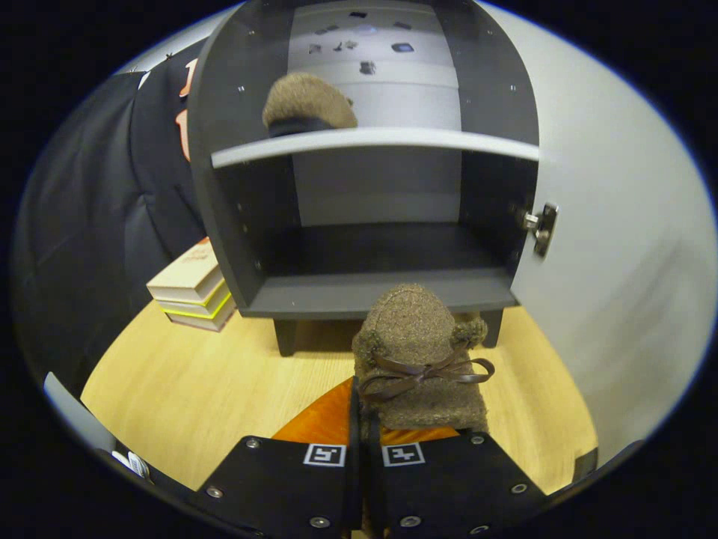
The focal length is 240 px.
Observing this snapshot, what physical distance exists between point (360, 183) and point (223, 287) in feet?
1.104

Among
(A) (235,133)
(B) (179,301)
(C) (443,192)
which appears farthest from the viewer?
(C) (443,192)

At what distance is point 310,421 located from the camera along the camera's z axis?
8.8 cm

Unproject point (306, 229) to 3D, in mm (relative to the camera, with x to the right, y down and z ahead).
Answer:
(-104, -91, 469)

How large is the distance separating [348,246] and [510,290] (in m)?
0.246

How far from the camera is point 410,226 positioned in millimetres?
446

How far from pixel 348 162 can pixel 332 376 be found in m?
0.408

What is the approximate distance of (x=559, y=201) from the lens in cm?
15.5

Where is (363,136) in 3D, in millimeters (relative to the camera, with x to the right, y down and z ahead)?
(3, -123, 170)

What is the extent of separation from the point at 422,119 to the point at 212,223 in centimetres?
41.7

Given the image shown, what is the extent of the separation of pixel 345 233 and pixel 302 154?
0.642 feet

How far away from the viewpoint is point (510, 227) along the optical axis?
26.1 centimetres

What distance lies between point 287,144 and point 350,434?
0.226 metres

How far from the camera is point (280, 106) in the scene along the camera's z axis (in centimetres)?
15.7

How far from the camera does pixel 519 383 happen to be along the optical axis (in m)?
0.237

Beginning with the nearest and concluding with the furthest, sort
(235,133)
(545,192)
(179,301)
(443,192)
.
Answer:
(545,192)
(235,133)
(179,301)
(443,192)

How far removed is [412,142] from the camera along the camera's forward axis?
0.172m

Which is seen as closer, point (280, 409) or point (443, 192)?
point (280, 409)

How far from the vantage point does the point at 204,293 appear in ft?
1.145

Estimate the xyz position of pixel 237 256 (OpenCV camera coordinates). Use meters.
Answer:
(-0.133, -0.018, 0.245)

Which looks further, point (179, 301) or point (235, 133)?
point (179, 301)

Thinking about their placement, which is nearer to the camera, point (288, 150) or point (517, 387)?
point (288, 150)

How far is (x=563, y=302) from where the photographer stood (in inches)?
6.01
